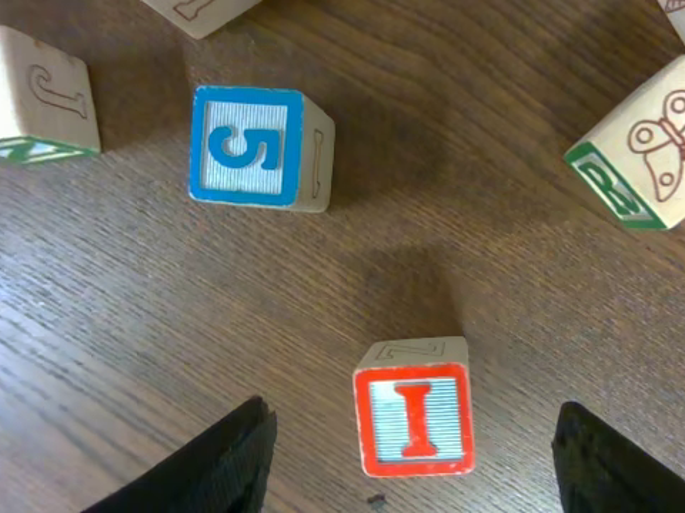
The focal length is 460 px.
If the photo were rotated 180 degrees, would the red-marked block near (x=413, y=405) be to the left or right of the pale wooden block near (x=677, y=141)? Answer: right
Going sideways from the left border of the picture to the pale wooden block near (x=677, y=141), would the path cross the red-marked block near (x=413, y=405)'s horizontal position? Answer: yes
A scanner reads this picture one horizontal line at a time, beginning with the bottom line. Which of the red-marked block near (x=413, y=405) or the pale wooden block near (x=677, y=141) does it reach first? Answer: the red-marked block
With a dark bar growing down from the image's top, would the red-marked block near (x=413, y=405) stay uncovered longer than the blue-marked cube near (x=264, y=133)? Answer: yes
